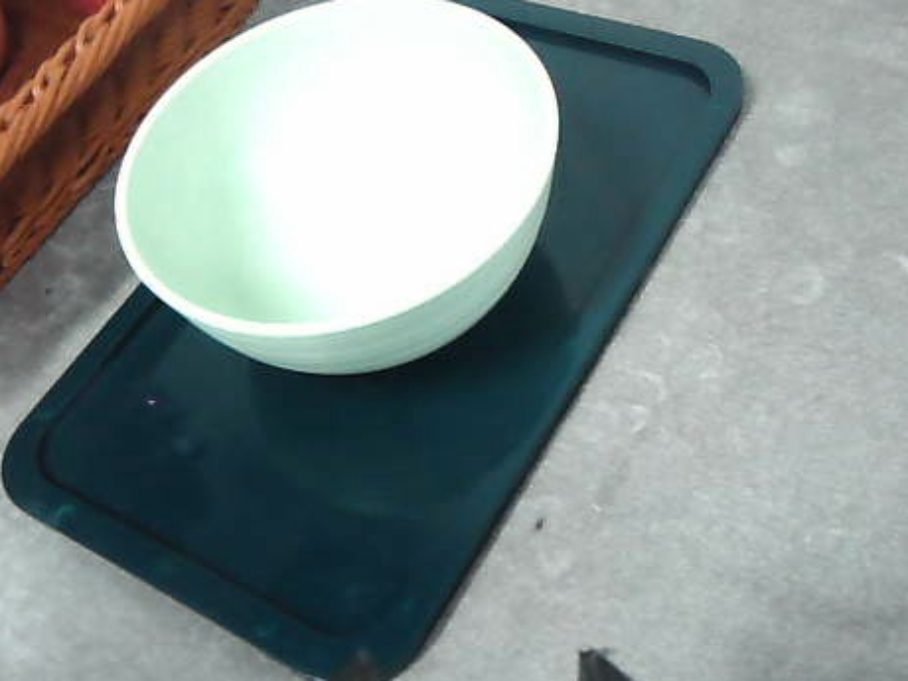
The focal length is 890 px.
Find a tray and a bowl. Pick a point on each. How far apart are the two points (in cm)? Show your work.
Tray: at (318, 512), depth ≈ 27.6 cm
Bowl: at (330, 196), depth ≈ 31.6 cm
Offset across the image ≈ 11.0 cm
Depth offset = 31.6 - 27.6 = 4.0 cm
Straight-line distance = √(offset across the image² + depth offset²) = √(11.0² + 4.0²) = 11.7 cm
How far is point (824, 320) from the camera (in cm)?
28.1
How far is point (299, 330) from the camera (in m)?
0.234
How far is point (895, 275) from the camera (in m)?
0.284
